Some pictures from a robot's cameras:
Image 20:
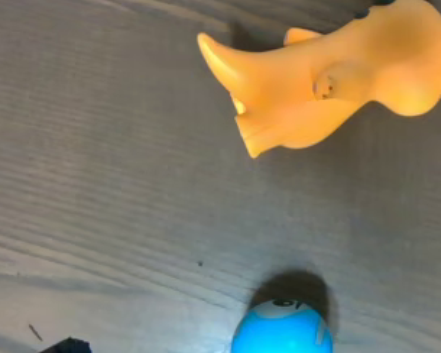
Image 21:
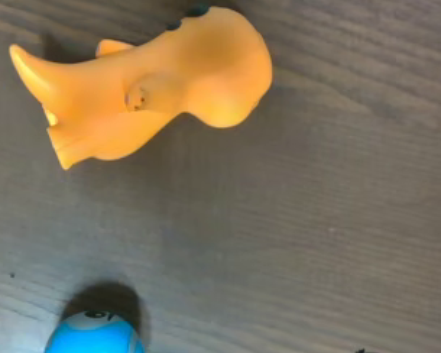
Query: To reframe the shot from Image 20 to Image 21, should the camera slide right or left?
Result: Right.
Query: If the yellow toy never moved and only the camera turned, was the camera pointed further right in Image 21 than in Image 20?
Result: Yes.
